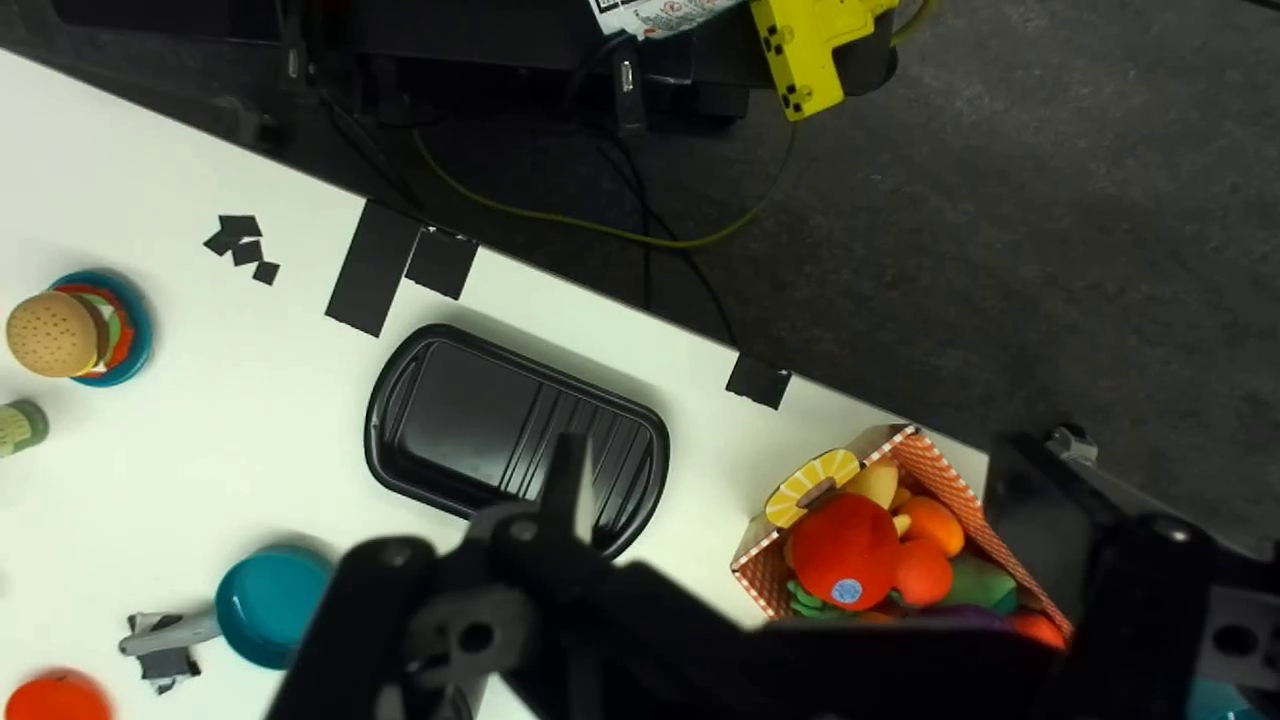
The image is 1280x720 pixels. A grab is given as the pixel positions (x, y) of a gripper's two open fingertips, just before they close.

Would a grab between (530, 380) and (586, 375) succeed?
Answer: No

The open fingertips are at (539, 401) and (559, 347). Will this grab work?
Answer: Yes

